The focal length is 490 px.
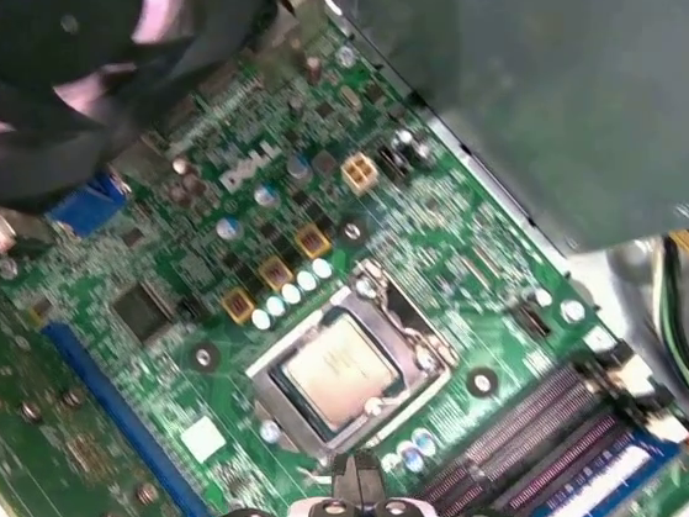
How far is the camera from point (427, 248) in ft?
0.62

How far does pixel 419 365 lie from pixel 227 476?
0.276 ft

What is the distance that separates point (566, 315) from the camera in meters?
0.18

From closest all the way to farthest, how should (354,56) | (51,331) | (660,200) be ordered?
(660,200), (51,331), (354,56)

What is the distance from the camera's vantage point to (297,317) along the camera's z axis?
18.3 centimetres

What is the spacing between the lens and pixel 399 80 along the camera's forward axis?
0.21 m

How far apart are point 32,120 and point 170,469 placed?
0.13 m

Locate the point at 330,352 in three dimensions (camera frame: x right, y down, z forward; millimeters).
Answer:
(-5, 35, 179)

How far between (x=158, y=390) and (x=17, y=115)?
10.9 centimetres

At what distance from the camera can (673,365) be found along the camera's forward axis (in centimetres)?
18.3

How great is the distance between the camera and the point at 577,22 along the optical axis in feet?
0.36

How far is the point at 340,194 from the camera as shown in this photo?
19.3 cm

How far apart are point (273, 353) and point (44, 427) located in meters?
0.08

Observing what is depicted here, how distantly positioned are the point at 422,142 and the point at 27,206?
0.448 ft

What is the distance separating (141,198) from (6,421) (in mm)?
95

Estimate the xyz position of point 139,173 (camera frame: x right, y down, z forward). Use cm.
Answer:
(-7.6, -3.2, 17.9)

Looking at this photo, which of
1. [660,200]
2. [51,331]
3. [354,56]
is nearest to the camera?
[660,200]

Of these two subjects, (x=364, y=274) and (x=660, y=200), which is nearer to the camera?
(x=660, y=200)

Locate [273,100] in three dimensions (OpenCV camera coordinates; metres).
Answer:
(-0.029, -0.063, 0.197)

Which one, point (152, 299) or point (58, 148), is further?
point (152, 299)

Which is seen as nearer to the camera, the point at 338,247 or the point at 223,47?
the point at 223,47

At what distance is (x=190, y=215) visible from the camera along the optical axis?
0.19 m

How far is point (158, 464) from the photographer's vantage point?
172mm
